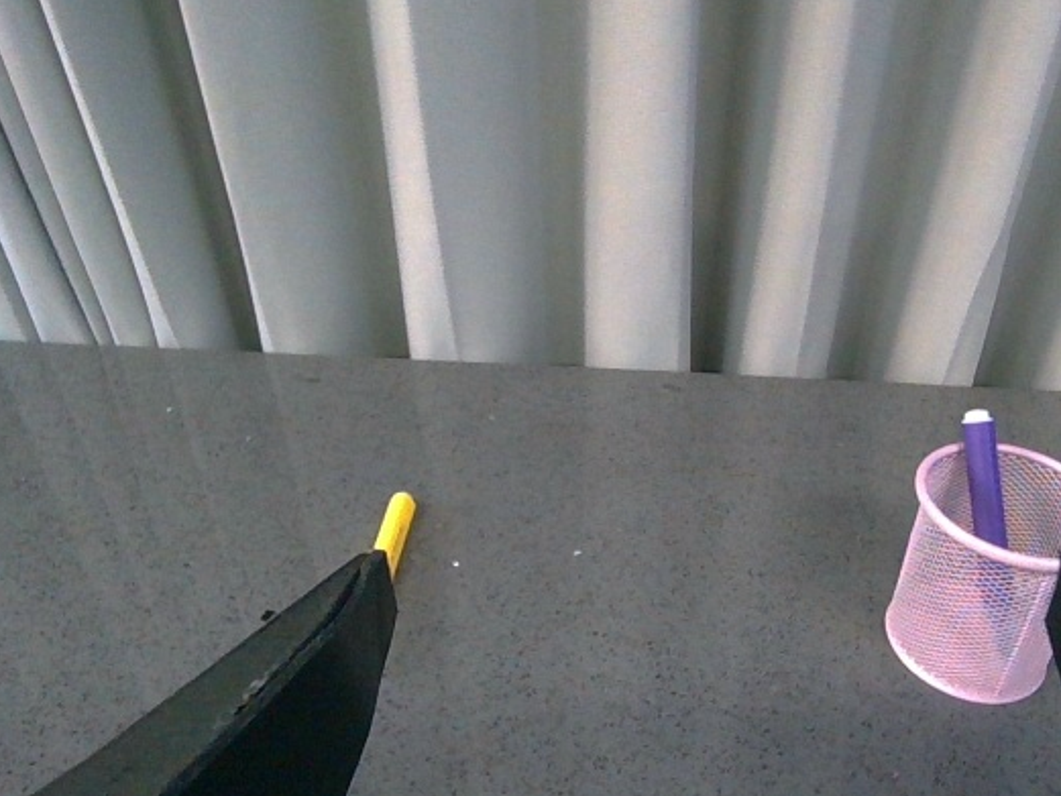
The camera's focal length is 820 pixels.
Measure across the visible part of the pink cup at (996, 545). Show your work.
True size ≈ 12.5 cm
Opposite edges: (922, 679), (1046, 456)
Size in the image = √((1046 − 922)² + (679 − 456)²) = 255 px
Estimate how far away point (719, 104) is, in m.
0.585
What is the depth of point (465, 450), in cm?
56.0
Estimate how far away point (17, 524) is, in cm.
48.2
